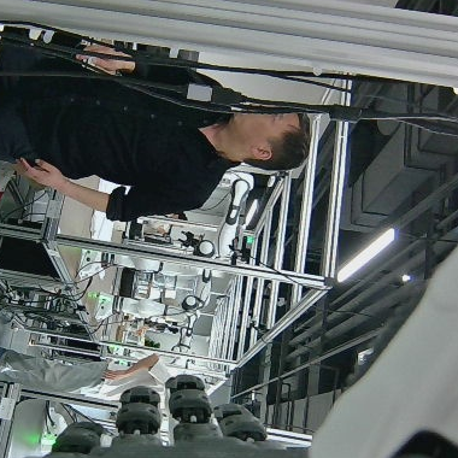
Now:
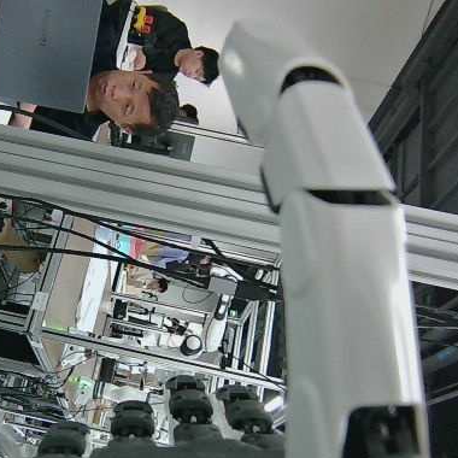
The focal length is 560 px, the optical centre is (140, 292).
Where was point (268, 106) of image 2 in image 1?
out of view
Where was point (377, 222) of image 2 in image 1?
out of view
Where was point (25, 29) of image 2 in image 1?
out of view
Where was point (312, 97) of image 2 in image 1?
out of view
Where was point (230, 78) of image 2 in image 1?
out of view
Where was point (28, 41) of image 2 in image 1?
out of view
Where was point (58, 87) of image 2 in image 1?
out of view
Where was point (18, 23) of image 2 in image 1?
out of view
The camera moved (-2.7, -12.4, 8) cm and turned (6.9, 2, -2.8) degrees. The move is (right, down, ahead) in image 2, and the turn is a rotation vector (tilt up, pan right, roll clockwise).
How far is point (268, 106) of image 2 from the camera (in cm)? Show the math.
Same point in image 1: out of view, so can't triangulate
Estimated depth ≈ 12.4 cm
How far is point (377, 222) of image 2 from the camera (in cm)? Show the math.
Same point in image 1: out of view, so can't triangulate
Estimated depth ≈ 9.9 cm
